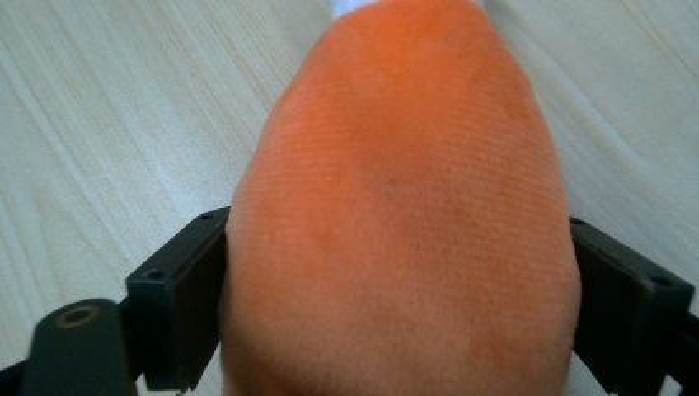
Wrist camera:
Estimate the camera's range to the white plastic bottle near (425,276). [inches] No white plastic bottle in view, so I can't say.
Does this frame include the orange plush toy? Yes.
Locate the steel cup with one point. I don't see a steel cup.
